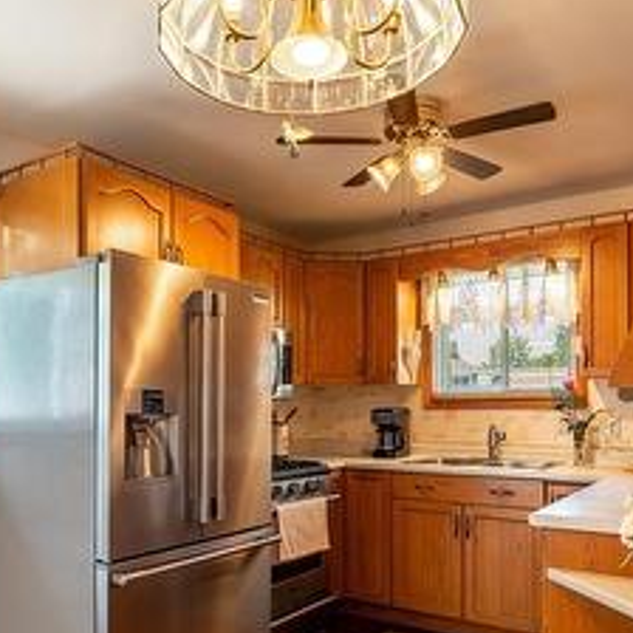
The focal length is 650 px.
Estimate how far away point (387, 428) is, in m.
4.242
